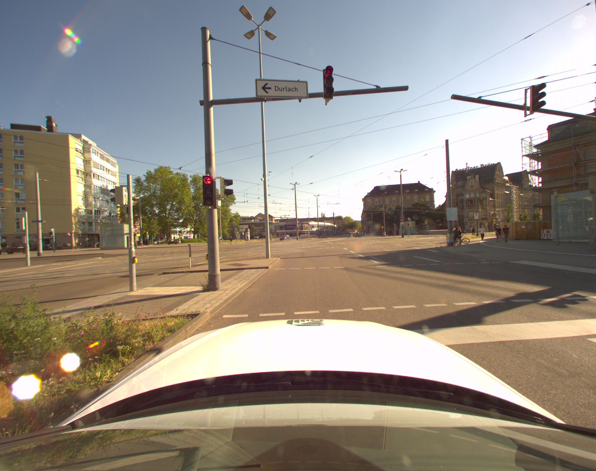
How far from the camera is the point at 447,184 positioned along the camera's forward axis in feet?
72.0

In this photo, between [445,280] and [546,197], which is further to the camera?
[546,197]

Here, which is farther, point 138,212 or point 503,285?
point 138,212

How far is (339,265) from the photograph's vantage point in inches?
435

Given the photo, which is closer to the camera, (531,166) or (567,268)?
(567,268)

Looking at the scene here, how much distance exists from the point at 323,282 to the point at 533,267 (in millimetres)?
9671

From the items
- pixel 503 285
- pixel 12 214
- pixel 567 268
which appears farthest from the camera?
pixel 12 214

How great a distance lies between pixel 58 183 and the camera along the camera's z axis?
45.4 metres

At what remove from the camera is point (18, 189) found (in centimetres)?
4402

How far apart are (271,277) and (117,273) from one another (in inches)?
302

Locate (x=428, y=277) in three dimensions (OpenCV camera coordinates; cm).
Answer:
(455, 144, 781)

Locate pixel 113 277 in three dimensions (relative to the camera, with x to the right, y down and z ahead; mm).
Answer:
(-7724, 1730, 9607)

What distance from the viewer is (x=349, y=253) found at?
698 inches

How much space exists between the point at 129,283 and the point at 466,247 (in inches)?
942

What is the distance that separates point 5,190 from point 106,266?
53.4 meters

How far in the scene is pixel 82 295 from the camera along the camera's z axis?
6.79m

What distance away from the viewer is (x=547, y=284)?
20.9 feet

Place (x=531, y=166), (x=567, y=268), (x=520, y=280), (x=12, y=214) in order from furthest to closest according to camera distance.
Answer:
(x=12, y=214) > (x=531, y=166) > (x=567, y=268) > (x=520, y=280)

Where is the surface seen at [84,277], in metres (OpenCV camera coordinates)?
(-9.13, 1.76, 9.84)

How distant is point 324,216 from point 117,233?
40.9 metres

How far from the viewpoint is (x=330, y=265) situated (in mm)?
10959

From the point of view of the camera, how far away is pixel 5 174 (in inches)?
1703

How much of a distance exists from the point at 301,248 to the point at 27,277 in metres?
18.1
